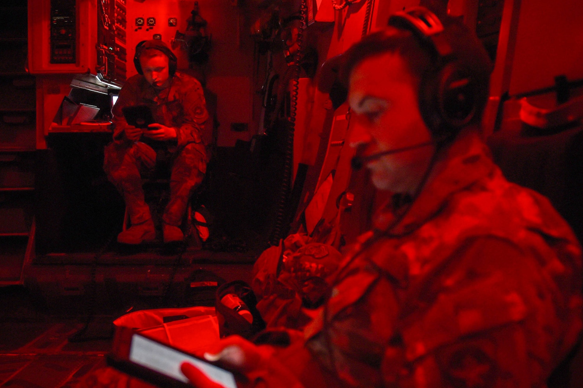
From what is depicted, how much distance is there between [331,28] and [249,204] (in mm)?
1673

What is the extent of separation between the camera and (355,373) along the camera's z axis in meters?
0.69

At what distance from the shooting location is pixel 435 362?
535 millimetres

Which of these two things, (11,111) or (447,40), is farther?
(11,111)

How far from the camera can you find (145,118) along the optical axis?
10.0 feet

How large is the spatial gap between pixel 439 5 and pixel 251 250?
8.60ft

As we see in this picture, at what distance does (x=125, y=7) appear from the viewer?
14.4ft

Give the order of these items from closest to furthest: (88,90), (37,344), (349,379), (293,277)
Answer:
(349,379) → (293,277) → (37,344) → (88,90)

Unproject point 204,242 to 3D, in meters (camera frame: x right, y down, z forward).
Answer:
(-0.71, 0.40, 3.33)

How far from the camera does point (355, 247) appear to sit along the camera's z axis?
0.84 metres

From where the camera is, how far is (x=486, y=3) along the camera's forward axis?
1.52 m

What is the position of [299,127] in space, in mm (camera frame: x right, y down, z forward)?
(73, -552, 3332)

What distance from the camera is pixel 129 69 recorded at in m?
4.93

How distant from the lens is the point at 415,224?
2.27 feet

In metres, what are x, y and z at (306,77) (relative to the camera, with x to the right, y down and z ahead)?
(0.13, -0.99, 3.45)

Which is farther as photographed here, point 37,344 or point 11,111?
point 11,111

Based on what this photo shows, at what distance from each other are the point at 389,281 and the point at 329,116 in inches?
89.2

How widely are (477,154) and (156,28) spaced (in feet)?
16.9

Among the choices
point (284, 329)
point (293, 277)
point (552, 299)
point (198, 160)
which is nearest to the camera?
point (552, 299)

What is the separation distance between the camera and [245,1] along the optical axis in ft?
16.5

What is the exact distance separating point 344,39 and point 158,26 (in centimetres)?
320

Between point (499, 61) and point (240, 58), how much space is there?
4278 millimetres

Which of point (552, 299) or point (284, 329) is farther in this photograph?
point (284, 329)
